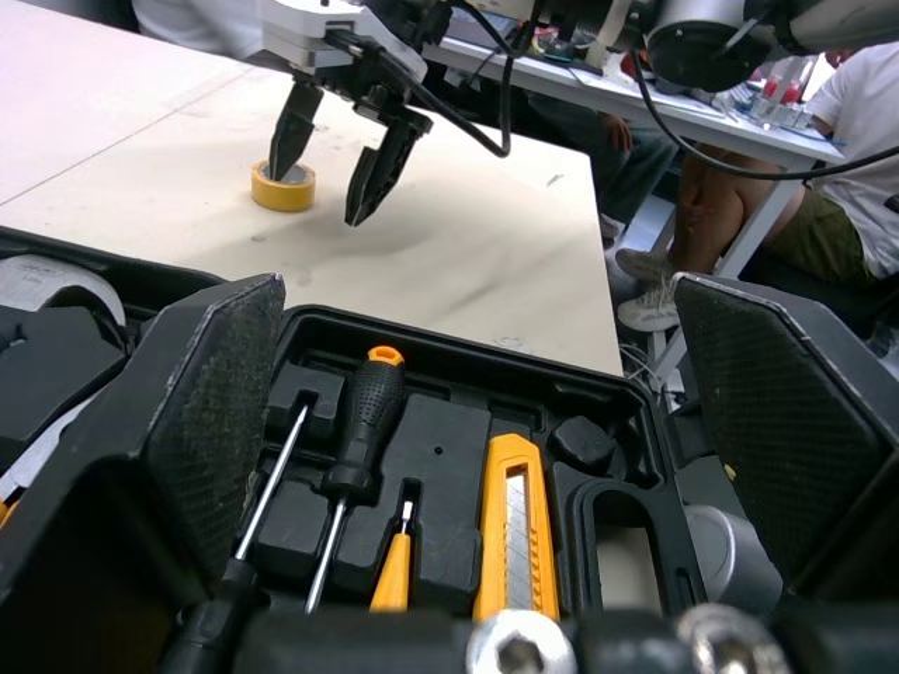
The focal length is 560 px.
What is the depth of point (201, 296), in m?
0.077
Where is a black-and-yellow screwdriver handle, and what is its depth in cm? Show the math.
Position in the image: (375, 389)
Opposite edges: (344, 417), (389, 429)
Apparent size = sqrt((389 - 344)**2 + (429 - 417)**2) = 47 px
Actual size ~ 1.9 cm
Distance = focal length * actual size / apparent size = 560 * 1.9 / 47 = 22.6 cm
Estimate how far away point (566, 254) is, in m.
0.476
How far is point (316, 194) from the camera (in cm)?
45.7
